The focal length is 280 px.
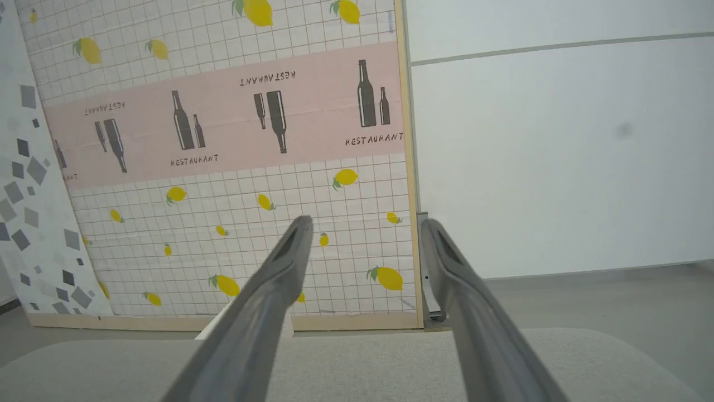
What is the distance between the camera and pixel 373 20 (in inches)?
29.61

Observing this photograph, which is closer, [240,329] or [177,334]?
[240,329]

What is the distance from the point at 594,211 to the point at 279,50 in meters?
1.204

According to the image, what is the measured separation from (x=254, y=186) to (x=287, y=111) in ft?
0.867

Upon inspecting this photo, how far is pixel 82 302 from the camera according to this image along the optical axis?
44.31 inches

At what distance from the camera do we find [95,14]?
32.50 inches

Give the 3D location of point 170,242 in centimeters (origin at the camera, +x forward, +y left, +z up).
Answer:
(99.1, 67.8, -15.9)

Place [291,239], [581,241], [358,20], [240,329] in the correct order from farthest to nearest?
[581,241] → [358,20] → [291,239] → [240,329]

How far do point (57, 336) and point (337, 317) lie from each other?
4.218 feet

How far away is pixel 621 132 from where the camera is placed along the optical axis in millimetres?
908

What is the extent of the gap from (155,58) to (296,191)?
605 mm

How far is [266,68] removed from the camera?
2.668ft

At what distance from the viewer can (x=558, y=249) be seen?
102.1 centimetres

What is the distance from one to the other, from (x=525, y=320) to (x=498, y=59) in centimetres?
88.9

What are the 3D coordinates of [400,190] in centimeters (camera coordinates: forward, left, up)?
(85.2, -13.7, 2.7)

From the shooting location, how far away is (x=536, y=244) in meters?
1.025

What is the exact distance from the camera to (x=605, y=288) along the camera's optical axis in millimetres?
1034

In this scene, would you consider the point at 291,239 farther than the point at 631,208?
No

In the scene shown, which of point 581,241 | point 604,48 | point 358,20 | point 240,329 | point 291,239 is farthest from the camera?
point 581,241

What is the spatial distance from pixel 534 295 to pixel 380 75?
3.289 feet

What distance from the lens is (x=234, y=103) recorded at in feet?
2.781

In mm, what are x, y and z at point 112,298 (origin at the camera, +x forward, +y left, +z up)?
(1098, 1010, -412)

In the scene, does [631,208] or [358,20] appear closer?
[358,20]
